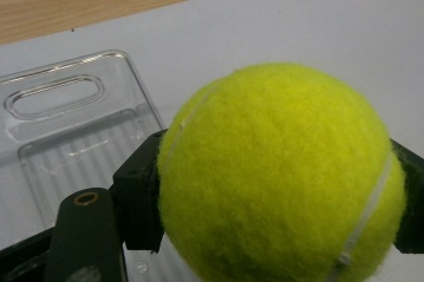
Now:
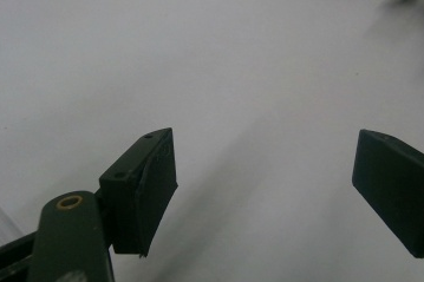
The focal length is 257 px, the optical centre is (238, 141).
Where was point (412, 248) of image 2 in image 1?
on the gripper
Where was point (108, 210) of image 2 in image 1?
on the gripper
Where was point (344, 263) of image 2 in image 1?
out of view
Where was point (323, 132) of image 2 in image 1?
out of view
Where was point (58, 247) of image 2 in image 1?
on the gripper
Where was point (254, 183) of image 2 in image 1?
out of view
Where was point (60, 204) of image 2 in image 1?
on the gripper
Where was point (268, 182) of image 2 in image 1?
out of view
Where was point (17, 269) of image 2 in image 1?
on the gripper
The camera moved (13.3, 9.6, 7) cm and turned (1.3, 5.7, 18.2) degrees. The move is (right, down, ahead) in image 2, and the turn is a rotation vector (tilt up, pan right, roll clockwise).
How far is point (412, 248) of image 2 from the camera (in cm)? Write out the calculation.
Same point in image 1: it moves with the camera, so can't triangulate
Estimated depth ≈ 7.7 cm
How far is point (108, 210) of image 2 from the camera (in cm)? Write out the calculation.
Same point in image 1: it moves with the camera, so can't triangulate
Estimated depth ≈ 6.6 cm
